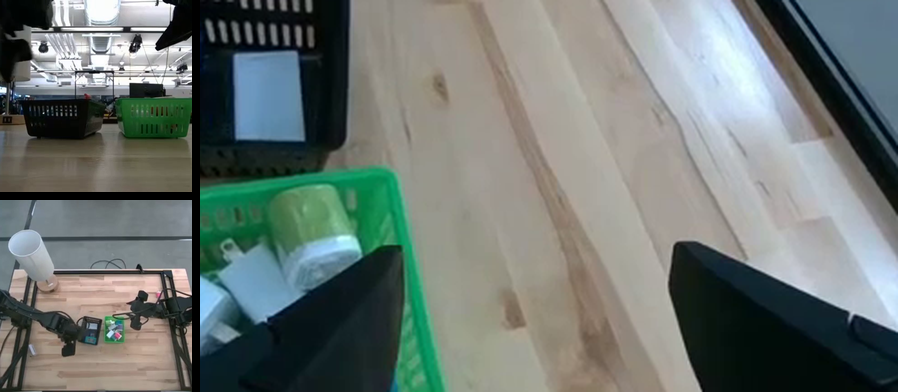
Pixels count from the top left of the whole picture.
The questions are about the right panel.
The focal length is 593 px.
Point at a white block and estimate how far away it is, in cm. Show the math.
Position in the image: (267, 95)
Endpoints: (235, 96), (300, 96)
Size in pixels = 300 - 235 = 65 px
Physical size: about 3.3 cm
Depth = focal length * physical size / size in pixels = 593 * 3.3 / 65 = 30.1 cm
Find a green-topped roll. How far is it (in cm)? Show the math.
Position in the image: (315, 225)
Endpoints: (275, 248), (351, 219)
Size in pixels = sqrt((351 - 275)^2 + (248 - 219)^2) = 81 px
Physical size: about 3.3 cm
Depth = focal length * physical size / size in pixels = 593 * 3.3 / 81 = 24.2 cm
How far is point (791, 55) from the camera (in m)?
0.450
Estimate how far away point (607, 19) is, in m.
0.428
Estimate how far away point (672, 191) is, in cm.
36.3
